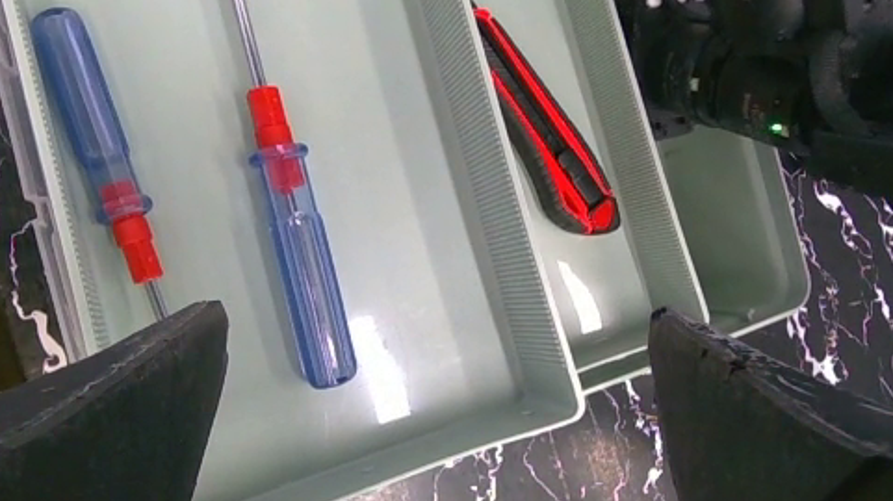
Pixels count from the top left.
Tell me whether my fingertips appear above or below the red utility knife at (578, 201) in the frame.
below
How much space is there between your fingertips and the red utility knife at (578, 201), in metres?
0.262
